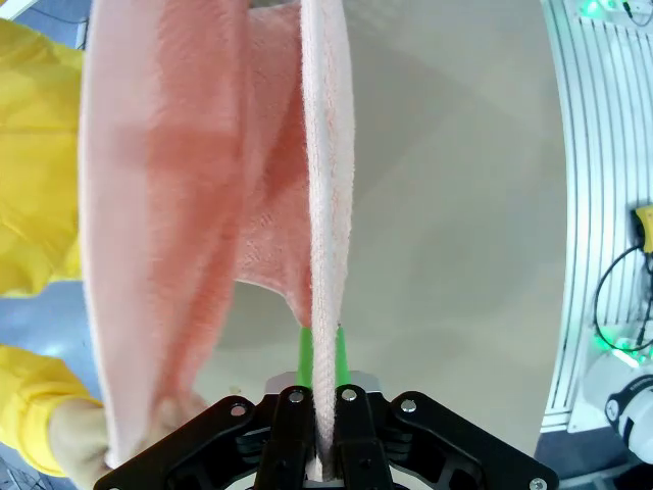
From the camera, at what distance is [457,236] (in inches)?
18.12

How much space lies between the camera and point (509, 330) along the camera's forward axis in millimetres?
465

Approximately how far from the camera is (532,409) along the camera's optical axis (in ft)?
1.56

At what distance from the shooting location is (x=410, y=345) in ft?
1.62

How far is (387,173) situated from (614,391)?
21.93 inches

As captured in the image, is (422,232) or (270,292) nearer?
(422,232)

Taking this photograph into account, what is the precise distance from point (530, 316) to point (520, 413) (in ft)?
0.53

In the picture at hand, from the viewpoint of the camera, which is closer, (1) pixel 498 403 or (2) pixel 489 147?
(2) pixel 489 147

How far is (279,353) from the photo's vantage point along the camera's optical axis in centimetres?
53.1

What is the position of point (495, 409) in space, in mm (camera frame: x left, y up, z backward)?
(-258, -241, -486)

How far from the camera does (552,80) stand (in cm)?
40.0

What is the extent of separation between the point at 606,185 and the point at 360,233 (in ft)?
1.56

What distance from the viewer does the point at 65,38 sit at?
1431 millimetres

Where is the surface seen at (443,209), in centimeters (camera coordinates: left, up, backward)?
(-15.1, 5.3, -45.8)

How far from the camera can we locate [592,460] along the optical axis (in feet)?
4.58

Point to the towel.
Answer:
(328, 203)

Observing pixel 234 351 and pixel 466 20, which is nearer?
pixel 466 20

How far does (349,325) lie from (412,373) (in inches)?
4.57
